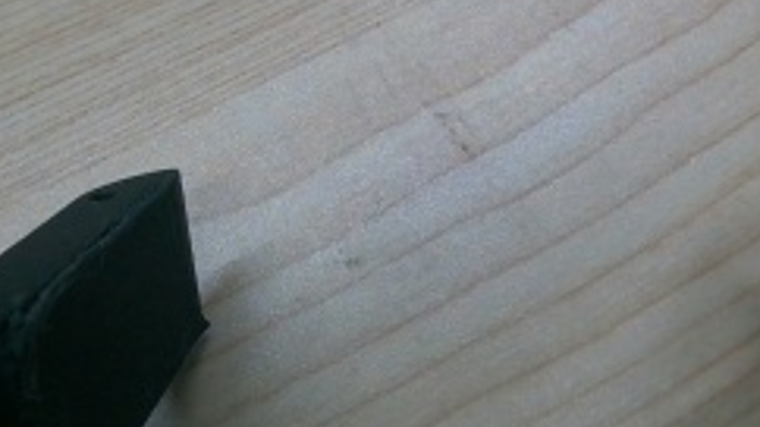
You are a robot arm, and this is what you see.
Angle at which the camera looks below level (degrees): 66
